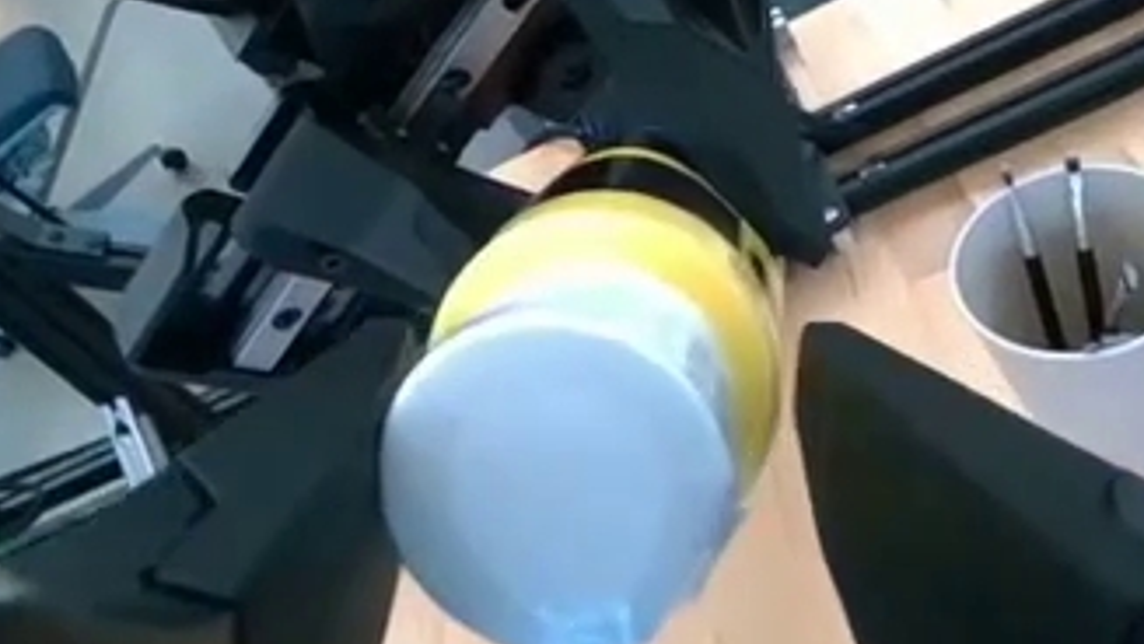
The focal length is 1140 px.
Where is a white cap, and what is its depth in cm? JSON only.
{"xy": [561, 442], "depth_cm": 8.1}
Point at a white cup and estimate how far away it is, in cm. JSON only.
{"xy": [1121, 397], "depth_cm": 38.9}
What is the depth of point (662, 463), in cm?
8.1
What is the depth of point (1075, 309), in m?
0.44
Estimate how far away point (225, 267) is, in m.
0.22
